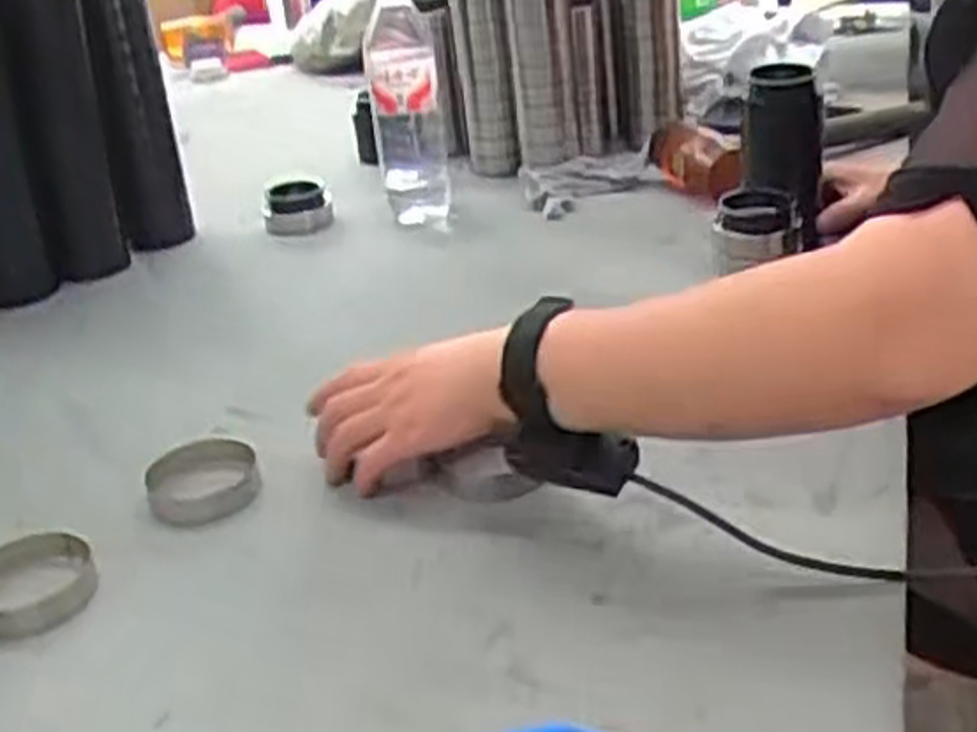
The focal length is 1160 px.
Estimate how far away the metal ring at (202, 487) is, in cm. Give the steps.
Opposite edges: (144, 481), (261, 481)
Real size ≈ 7.1 cm
Size in pixels = 261 - 144 = 117 px
Depth = focal length * real size / size in pixels = 1160 * 7.1 / 117 = 70.4 cm
